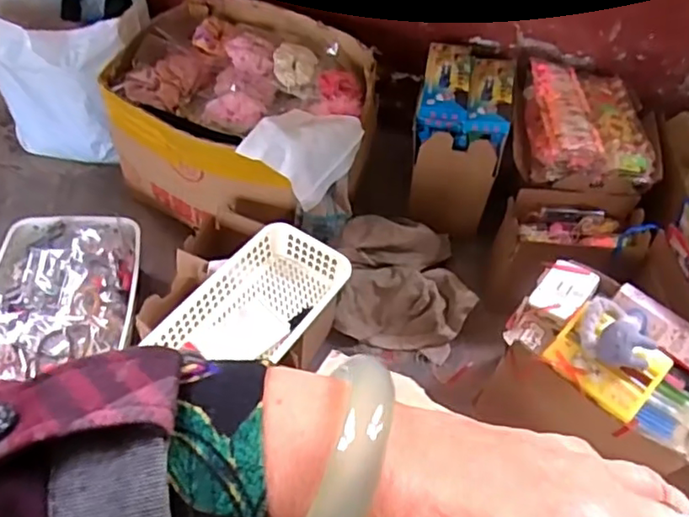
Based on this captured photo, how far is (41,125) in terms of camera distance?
108.0 cm

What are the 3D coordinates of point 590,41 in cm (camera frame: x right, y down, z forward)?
(42.8, -37.6, 106.7)

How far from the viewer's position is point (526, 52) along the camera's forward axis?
1.090 m

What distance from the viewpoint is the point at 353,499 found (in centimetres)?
14.8

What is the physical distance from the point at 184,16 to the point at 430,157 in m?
0.469

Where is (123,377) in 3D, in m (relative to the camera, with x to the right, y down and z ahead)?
(-0.059, 0.032, 0.165)

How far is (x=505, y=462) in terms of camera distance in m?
0.166

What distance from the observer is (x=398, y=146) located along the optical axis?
1228 mm

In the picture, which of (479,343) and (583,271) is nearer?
(583,271)

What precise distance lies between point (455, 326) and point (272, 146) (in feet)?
1.283

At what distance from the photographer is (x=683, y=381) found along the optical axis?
698 millimetres

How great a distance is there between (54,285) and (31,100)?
376mm

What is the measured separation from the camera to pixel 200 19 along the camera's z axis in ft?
3.373

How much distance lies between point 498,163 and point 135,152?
571 millimetres

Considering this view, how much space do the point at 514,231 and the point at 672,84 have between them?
482mm

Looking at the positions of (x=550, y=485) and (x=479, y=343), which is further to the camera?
(x=479, y=343)

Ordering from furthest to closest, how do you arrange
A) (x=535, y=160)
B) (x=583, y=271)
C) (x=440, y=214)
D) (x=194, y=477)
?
(x=440, y=214) → (x=535, y=160) → (x=583, y=271) → (x=194, y=477)

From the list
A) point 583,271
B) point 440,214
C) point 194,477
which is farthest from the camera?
point 440,214

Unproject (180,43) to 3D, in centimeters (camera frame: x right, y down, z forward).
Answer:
(-26.3, -34.6, 98.9)

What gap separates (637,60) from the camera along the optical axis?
3.545 feet

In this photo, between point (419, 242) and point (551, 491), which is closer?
point (551, 491)

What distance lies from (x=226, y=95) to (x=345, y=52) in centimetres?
22.8

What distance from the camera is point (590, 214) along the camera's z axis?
0.940 meters
